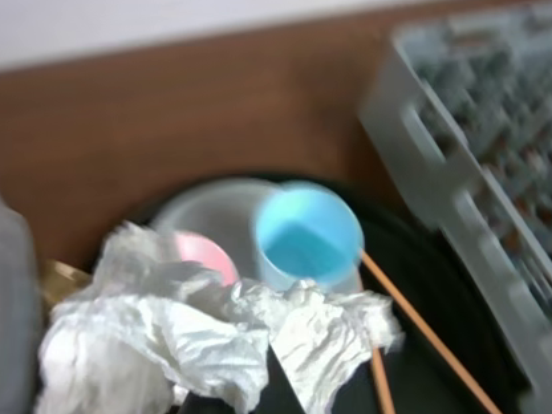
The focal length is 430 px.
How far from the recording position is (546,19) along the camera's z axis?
473 millimetres

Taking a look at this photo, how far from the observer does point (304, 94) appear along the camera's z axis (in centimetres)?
48.6

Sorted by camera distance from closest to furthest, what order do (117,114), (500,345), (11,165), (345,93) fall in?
(500,345) < (11,165) < (117,114) < (345,93)

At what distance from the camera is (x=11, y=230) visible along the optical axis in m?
0.34

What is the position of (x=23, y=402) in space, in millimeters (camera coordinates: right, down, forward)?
(-180, 140, 295)

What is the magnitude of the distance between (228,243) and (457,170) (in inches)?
7.91

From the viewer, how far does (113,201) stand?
0.40m

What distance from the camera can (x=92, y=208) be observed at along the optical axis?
391 millimetres

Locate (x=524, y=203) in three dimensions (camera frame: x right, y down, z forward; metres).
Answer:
(0.239, -0.003, 0.430)

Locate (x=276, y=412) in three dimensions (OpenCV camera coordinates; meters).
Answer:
(0.000, 0.029, 0.061)

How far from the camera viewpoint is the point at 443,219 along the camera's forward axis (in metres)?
0.39

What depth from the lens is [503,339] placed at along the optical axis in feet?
1.16

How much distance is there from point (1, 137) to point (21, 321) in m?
0.21

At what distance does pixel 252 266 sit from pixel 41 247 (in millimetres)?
188

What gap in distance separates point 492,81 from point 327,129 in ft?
0.64

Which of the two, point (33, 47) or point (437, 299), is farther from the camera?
point (33, 47)

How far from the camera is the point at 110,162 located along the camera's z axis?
1.369 ft

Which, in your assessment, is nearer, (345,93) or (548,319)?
(548,319)

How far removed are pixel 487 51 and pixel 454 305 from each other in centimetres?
27.8

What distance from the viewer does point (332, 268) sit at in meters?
0.31

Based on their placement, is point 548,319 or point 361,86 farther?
point 361,86

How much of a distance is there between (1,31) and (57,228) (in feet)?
0.79

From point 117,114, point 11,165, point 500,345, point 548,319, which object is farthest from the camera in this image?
point 117,114
